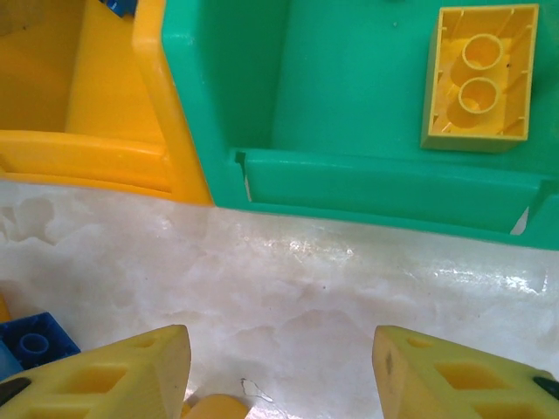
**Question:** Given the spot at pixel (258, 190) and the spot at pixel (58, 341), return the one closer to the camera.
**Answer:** spot at pixel (258, 190)

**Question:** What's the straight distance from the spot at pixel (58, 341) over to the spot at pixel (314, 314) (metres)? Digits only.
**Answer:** 0.137

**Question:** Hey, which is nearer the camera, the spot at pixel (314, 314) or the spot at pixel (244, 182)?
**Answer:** spot at pixel (244, 182)

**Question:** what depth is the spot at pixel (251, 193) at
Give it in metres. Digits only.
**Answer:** 0.124

